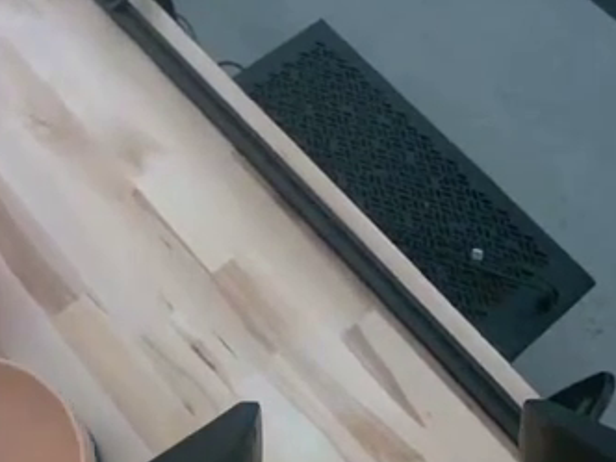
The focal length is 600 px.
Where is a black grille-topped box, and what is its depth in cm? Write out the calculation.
Pixel: (503, 271)
Endpoints: (280, 49), (553, 322)
Span in pixels = sqrt((553 - 280)^2 + (322 - 49)^2) = 386 px
Actual span: about 59.1 cm
Distance from the camera = focal length * actual span / span in pixels = 600 * 59.1 / 386 = 91.9 cm
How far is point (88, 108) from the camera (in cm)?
58.1
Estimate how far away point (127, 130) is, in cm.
57.6
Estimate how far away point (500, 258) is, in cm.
85.3
